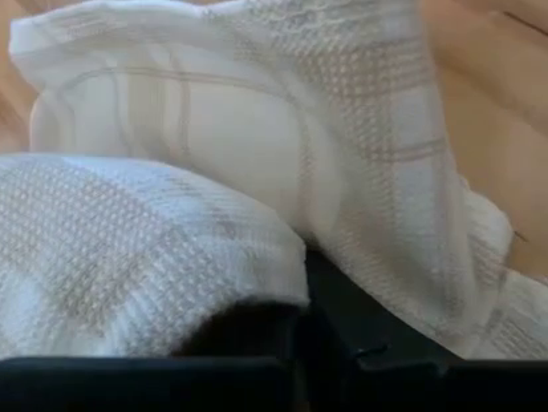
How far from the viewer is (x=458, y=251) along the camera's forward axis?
0.302 ft

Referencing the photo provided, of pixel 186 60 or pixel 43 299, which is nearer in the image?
pixel 43 299

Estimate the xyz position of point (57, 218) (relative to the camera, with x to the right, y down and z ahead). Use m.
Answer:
(-0.044, 0.003, 0.086)

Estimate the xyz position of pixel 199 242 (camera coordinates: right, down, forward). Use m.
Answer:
(-0.014, 0.007, 0.080)

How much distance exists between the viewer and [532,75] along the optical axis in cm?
8.3

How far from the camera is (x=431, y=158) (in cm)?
9.2

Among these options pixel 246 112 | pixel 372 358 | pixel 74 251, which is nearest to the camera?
pixel 372 358

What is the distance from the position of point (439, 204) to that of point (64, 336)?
0.08m

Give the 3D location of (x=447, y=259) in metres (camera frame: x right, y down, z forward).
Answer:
(0.037, 0.011, 0.092)

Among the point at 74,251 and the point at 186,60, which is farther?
the point at 186,60

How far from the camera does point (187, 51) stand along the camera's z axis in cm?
11.6

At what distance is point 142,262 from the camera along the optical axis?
0.257 feet

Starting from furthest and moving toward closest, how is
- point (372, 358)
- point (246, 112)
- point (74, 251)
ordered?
1. point (246, 112)
2. point (74, 251)
3. point (372, 358)

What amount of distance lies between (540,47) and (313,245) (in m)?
0.06

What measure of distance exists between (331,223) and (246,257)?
29 millimetres

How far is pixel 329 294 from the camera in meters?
0.08

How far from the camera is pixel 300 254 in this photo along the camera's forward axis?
97mm

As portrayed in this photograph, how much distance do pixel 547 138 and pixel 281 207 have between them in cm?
5.8

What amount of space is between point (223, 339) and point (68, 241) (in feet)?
0.14

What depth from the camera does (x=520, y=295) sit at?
3.52 inches

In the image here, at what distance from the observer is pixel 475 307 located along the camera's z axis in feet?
0.31

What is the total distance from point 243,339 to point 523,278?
0.202 ft

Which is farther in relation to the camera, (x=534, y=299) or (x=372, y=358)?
(x=534, y=299)
